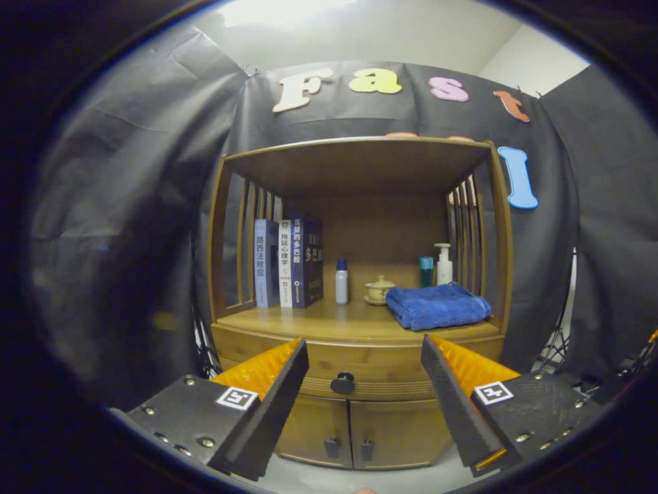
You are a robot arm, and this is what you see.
pixel of the pump bottle	x=445, y=264
true distance the surface at x=340, y=130 to the surface at x=414, y=371	89.0cm
more distant: the surface at x=299, y=184 or the folded blue towel	The surface at x=299, y=184
viewer distance to the countertop seen at x=332, y=319	48.2cm
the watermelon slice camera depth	Not in this picture
small white bottle visible	True
